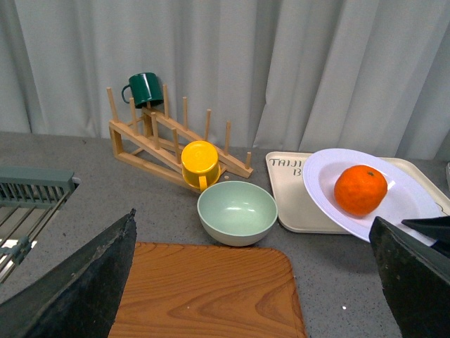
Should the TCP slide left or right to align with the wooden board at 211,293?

Going by the photo, left.

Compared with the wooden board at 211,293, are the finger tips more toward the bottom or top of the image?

The finger tips are nearer the top of the image than the wooden board at 211,293.

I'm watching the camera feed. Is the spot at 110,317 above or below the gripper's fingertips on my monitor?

The spot at 110,317 appears below the gripper's fingertips in the picture.

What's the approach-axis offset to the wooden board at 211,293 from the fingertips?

It's 175 millimeters.

